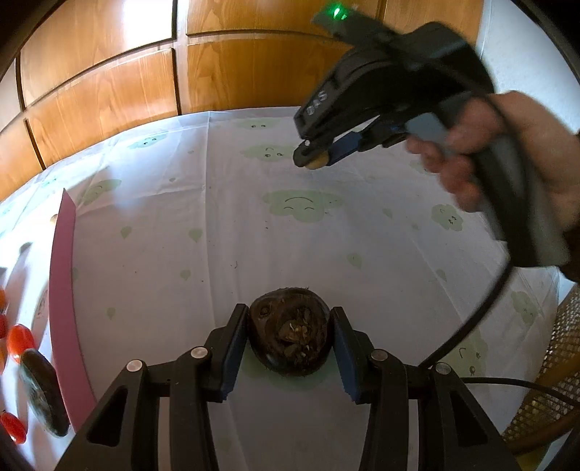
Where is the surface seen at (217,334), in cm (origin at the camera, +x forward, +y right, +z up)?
(8.6, -3.0, -3.4)

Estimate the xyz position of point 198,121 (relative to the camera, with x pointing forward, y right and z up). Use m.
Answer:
(0.290, -0.144, 0.210)

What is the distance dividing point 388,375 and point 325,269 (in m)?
0.09

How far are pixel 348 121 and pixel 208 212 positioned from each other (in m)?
0.12

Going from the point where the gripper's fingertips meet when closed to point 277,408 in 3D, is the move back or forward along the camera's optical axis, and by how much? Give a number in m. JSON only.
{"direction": "back", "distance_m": 0.040}

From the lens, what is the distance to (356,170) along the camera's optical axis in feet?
0.78

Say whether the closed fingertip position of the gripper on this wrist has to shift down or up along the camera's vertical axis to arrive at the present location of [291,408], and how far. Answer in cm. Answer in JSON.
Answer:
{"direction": "down", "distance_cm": 4.3}

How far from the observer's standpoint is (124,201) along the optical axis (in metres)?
0.17

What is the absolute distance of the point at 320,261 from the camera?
152mm

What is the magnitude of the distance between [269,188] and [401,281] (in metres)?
0.14

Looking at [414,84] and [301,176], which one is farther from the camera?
[301,176]

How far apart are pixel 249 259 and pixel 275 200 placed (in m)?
0.07

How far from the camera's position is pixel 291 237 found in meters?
0.16

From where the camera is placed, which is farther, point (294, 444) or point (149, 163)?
point (149, 163)

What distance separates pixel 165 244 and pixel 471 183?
0.648 feet

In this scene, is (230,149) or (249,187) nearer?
(249,187)

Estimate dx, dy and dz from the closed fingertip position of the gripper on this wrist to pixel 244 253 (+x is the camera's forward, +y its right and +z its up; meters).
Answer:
(0.019, -0.029, 0.035)

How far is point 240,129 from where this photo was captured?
0.28 metres

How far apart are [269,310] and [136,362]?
0.208 ft

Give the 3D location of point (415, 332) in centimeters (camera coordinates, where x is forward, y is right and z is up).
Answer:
(12.3, 8.4, -5.2)

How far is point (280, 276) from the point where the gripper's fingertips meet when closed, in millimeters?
23

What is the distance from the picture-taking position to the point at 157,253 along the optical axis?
0.456 ft

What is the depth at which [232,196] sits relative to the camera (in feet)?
0.60

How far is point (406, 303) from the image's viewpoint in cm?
13.6

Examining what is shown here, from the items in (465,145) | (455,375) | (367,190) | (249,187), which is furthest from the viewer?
(367,190)

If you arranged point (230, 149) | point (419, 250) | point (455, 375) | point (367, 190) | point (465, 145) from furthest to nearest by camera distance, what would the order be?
point (230, 149) → point (367, 190) → point (419, 250) → point (465, 145) → point (455, 375)

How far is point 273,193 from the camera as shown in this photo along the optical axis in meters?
0.19
